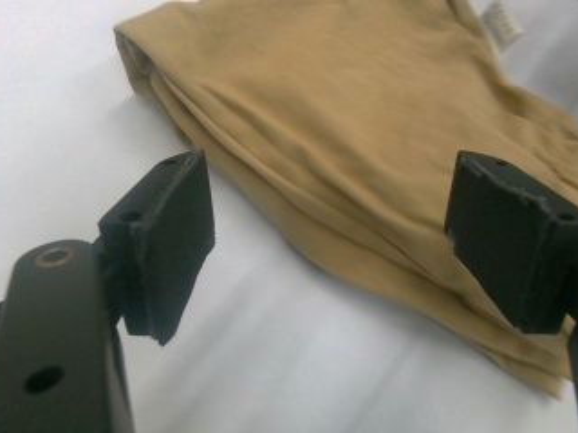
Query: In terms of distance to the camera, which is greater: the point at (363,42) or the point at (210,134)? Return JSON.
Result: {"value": "point at (363,42)"}
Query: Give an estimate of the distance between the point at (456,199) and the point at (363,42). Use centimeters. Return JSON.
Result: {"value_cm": 13.6}
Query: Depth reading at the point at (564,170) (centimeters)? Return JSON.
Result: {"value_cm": 18.5}
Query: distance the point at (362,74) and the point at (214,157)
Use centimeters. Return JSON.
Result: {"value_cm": 8.7}
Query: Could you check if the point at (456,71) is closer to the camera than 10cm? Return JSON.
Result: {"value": false}
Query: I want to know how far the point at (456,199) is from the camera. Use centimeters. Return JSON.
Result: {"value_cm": 10.7}
